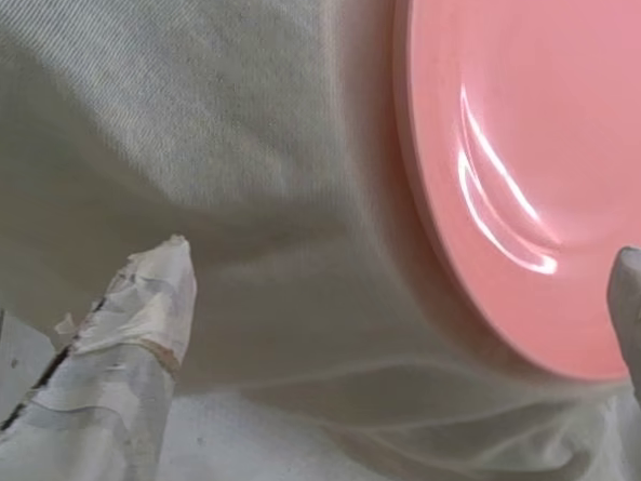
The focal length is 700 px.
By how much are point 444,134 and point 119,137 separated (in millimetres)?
83

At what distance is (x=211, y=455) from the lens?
0.707m

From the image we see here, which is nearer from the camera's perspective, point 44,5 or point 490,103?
point 44,5

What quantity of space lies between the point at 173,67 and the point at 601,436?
0.239 metres

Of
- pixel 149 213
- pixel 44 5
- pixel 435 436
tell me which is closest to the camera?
pixel 44 5

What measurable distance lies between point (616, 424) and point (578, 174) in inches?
5.37

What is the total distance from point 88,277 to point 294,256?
66mm

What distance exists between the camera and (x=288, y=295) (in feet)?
0.687

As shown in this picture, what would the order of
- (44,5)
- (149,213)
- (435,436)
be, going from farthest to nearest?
(435,436), (149,213), (44,5)

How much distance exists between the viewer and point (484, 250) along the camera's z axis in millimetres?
200

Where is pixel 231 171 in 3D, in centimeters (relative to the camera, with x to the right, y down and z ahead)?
(-2.3, -1.8, 18.7)

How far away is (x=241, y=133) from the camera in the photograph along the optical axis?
0.183m

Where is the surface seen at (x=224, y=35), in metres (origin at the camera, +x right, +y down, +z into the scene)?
(-0.023, -0.049, 0.175)

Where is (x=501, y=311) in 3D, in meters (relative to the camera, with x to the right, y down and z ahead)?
(0.051, 0.020, 0.197)

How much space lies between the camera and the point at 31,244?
208mm

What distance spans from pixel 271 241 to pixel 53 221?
0.200 feet

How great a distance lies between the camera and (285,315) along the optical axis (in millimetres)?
216

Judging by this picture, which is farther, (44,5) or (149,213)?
(149,213)

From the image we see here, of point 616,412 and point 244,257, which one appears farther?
point 616,412

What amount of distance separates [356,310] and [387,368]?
0.034 meters

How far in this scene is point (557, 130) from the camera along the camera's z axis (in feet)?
0.730

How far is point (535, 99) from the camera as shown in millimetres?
216

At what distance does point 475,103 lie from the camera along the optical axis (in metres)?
0.200
